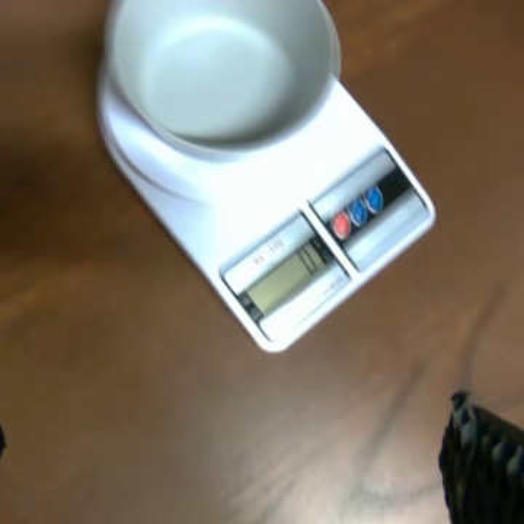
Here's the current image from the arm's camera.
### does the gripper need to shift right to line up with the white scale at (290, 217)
yes

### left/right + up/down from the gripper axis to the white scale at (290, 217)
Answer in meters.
right by 0.041; down by 0.034

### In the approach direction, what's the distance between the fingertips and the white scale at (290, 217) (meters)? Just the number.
0.210

